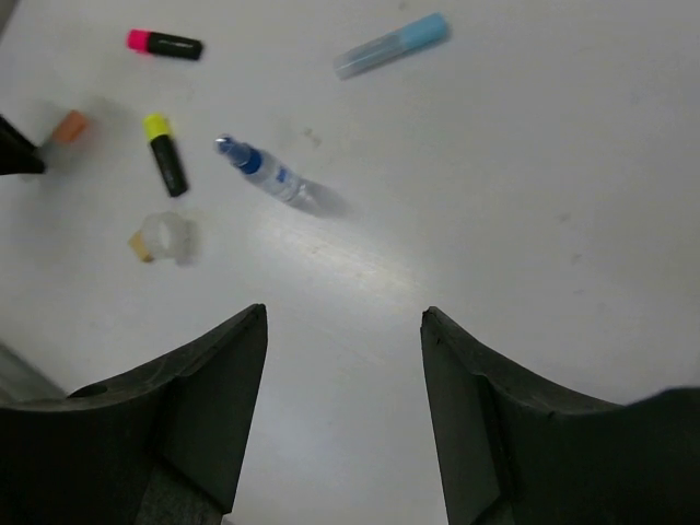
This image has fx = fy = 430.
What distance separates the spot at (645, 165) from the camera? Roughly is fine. About 36 cm
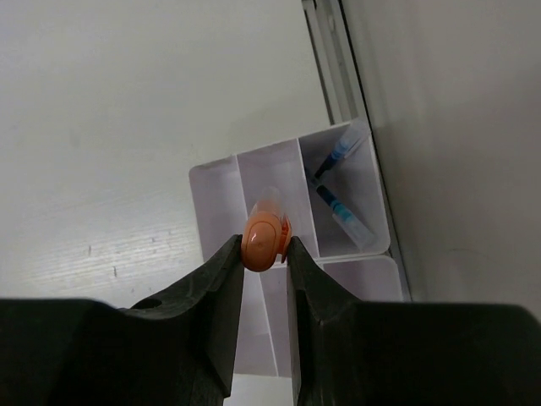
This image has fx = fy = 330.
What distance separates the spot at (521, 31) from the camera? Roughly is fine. About 16 cm
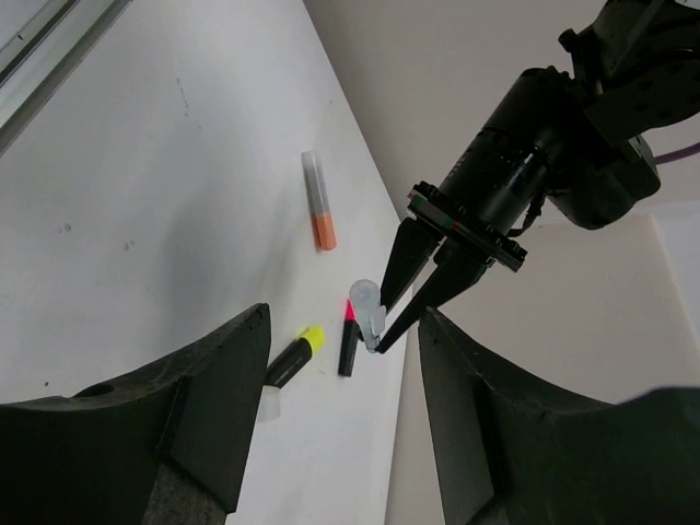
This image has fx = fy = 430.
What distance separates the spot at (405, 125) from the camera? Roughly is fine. About 71 cm
